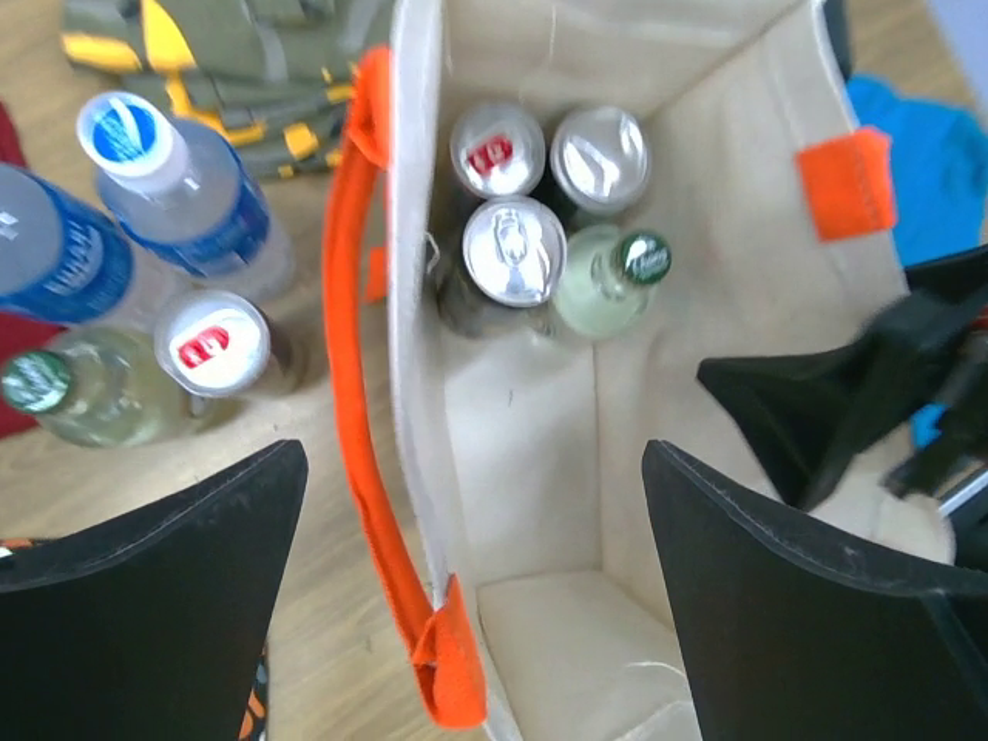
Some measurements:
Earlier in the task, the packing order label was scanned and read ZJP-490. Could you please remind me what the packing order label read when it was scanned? The packing order label read ZJP-490.
Lateral offset direction of the green-capped bottle at x=610, y=278 relative to the TCP: left or right? right
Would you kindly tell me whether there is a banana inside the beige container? No, there is no banana inside the beige container.
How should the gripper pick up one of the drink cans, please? Gently by its sides, without denting it
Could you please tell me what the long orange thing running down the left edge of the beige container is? A fabric strap or handle
